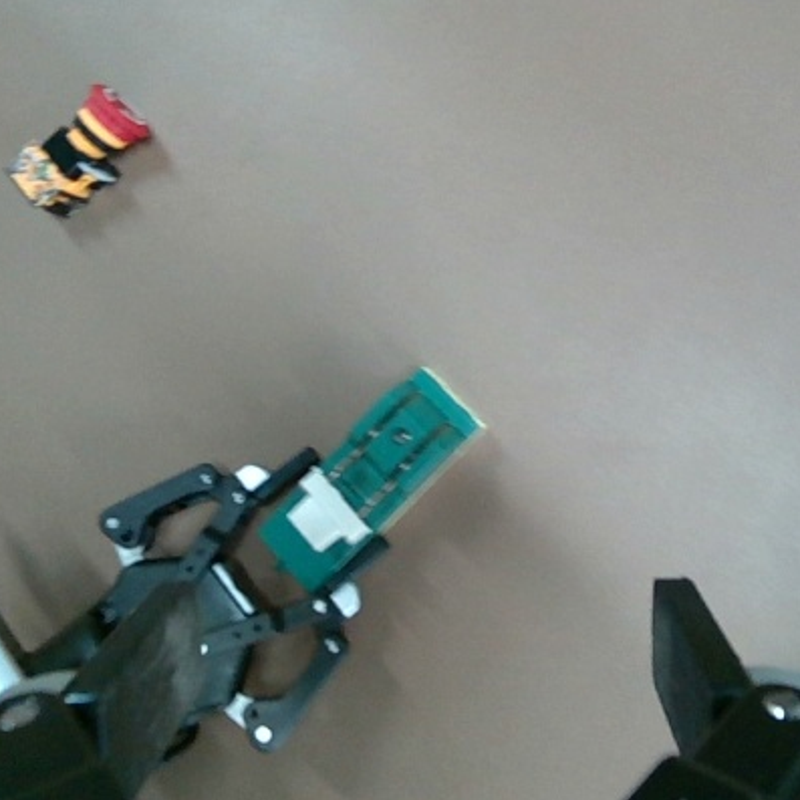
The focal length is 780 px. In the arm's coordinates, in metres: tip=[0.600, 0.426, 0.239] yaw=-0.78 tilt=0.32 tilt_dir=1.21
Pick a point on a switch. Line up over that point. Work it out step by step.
Switch: pixel (391, 470)
Spot straight below the gripper: (515, 517)
Offset right in the picture ≈ -0.055 m
Offset up in the picture ≈ 0.026 m
Picture right, in the arm's axes = (cos(yaw), sin(yaw)) = (cos(-0.78), sin(-0.78)) = (0.711, -0.703)
Picture up, in the arm's axes = (-sin(yaw), cos(yaw)) = (0.703, 0.711)
Move = offset right × picture right + offset up × picture up = -0.055 × (0.711, -0.703) + 0.026 × (0.703, 0.711) = (-0.021, 0.057) m
New position = tip + move = (0.600, 0.426) + (-0.021, 0.057) = (0.579, 0.483) m
Distance to move = √((-0.021)² + 0.057²) = 0.061 m
Already lined up (within 0.02 m)? 0.061 ≥ 0.02, so no
